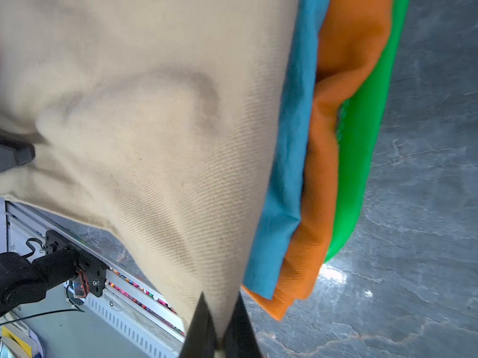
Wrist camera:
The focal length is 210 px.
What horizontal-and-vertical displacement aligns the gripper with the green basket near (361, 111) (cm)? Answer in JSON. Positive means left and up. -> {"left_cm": -8.7, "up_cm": 6.8}
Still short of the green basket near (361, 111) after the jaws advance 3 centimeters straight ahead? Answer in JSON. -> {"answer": true}
